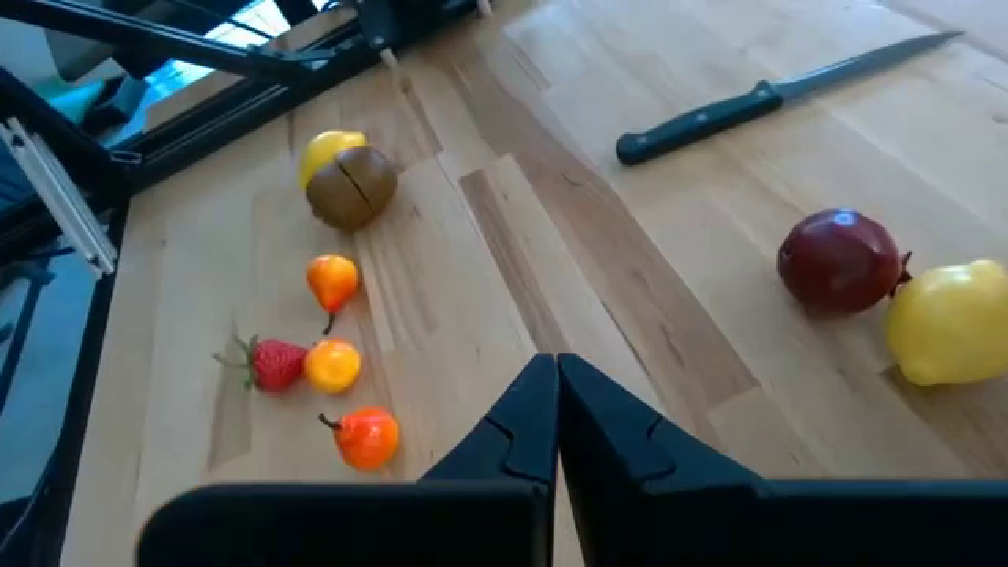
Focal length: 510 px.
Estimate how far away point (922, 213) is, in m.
0.257
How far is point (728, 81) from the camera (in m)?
0.349
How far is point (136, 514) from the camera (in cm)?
30.6
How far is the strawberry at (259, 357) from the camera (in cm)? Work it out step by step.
Real size ≈ 2.7 cm
Edges: (255, 386), (262, 341)
Size in pixels = √((262 − 255)² + (386 − 341)²) = 46 px
Depth = focal length × real size ÷ size in pixels = 510 × 2.7 ÷ 46 = 29.9 cm
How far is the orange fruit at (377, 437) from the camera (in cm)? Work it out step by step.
Real size ≈ 3.2 cm
Edges: (337, 444), (400, 434)
Size in pixels = √((400 − 337)² + (444 − 434)²) = 64 px
Depth = focal length × real size ÷ size in pixels = 510 × 3.2 ÷ 64 = 25.5 cm
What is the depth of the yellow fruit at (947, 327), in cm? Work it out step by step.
Real size ≈ 4.8 cm
Edges: (947, 266), (947, 383)
Size in pixels = 383 − 266 = 117 px
Depth = focal length × real size ÷ size in pixels = 510 × 4.8 ÷ 117 = 20.9 cm
